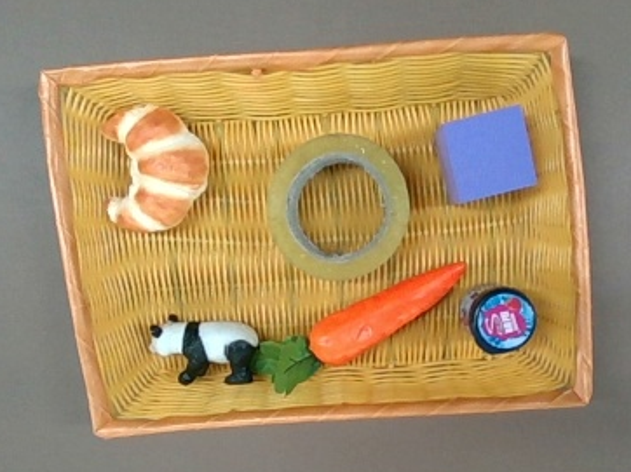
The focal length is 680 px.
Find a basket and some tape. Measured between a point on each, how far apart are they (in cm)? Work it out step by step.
Basket: at (255, 107), depth ≈ 54.4 cm
Tape: at (328, 150), depth ≈ 51.3 cm
Gap in the image plane ≈ 7.4 cm
Depth gap = 54.4 - 51.3 = 3.1 cm
Straight-line distance = √(gap in the image plane² + depth gap²) = √(7.4² + 3.1²) = 8.0 cm
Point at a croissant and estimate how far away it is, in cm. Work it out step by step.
Pixel: (169, 159)
Opposite edges: (152, 104), (160, 231)
Size in the image = √((160 - 152)² + (231 - 104)²) = 127 px
True size ≈ 9.8 cm
Distance = focal length · true size / size in the image = 680 · 9.8 / 127 = 52.5 cm
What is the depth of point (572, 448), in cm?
59.1
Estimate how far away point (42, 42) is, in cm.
55.4
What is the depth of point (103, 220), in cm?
54.7
